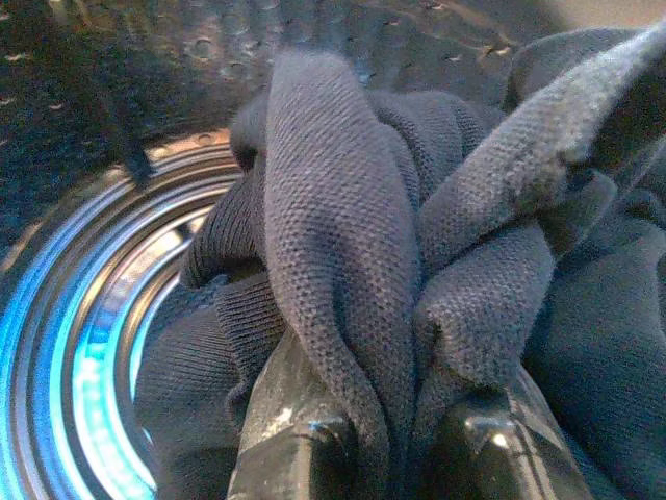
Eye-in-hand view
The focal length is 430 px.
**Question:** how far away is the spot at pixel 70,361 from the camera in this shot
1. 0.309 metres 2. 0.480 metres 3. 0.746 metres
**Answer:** 2

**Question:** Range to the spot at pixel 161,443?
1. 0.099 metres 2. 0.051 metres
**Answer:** 1

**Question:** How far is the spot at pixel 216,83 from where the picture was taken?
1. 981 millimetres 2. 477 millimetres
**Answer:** 2

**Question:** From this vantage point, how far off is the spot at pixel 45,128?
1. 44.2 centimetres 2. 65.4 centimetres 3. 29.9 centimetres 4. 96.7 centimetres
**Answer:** 1

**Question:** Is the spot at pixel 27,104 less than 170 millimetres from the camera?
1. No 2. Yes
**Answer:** 1

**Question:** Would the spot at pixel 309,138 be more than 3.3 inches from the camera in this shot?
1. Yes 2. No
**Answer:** 2

